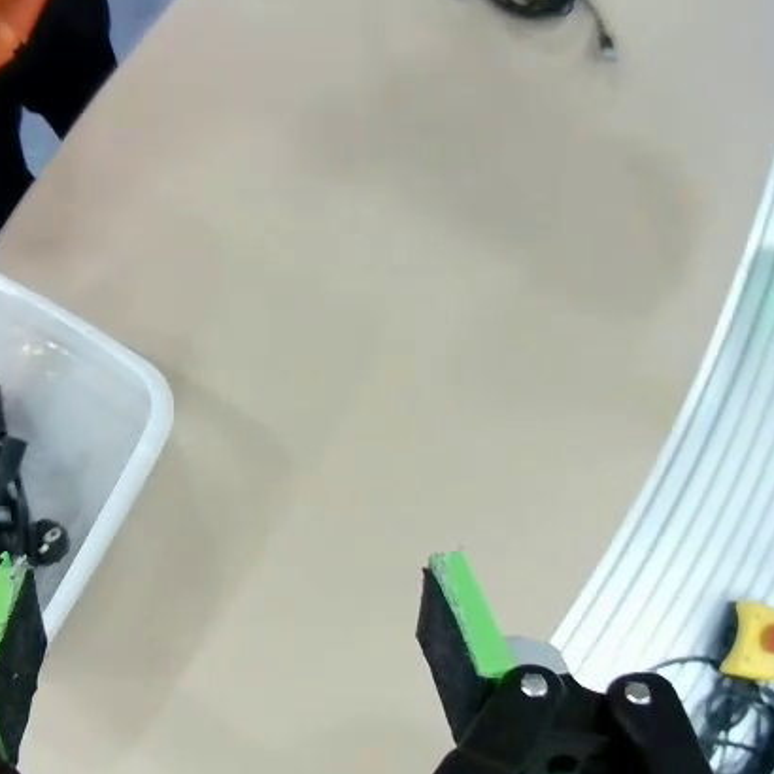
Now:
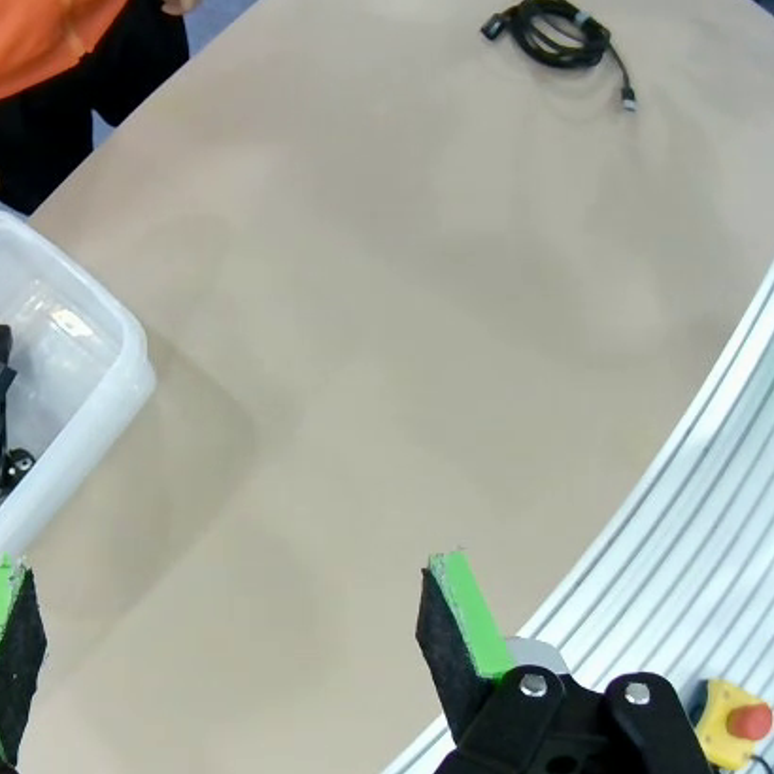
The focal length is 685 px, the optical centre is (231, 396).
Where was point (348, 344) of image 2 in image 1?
[368, 346]
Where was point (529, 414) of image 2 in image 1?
[558, 391]
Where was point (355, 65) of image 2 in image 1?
[319, 37]
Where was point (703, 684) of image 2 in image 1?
[732, 607]
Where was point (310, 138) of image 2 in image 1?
[286, 125]
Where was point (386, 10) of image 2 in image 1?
out of view
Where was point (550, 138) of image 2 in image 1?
[534, 98]
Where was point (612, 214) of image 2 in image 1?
[607, 171]
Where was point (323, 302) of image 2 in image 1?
[334, 305]
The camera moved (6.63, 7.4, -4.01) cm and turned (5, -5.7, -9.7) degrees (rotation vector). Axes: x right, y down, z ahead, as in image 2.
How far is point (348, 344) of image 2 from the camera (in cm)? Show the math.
Same point in image 1: (368, 346)
Lens distortion: small
With the camera's turn undone = (368, 346) rotated by (-5, 5.7, 9.7) degrees = (442, 435)
Shift in x = 442 - 348 = 94 px
Pixels from centre = 442 - 231 = 211 px
Depth = (focal length * move right - pixels from centre * move ahead) / shift = (685 * 6.63 - 211 * (-4.01)) / 94 = (4541.55 - (-846.11)) / 94 = 5387.66 / 94 = 57.3 cm
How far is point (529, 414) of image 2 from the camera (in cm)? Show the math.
Same point in image 1: (558, 391)
Lens distortion: too large to triangulate
Depth: about 52.5 cm
